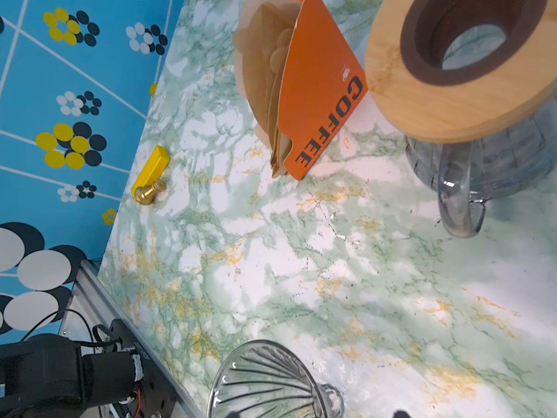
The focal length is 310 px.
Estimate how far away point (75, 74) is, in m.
0.529
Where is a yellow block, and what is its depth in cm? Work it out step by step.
Pixel: (151, 172)
Edges: (144, 185), (165, 149)
Size in pixels = sqrt((165 - 144)^2 + (185 - 149)^2) = 42 px
Physical size ≈ 6.4 cm
Depth = focal length * physical size / size in pixels = 310 * 6.4 / 42 = 47.2 cm
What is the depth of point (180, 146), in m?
0.476
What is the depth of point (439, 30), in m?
0.156
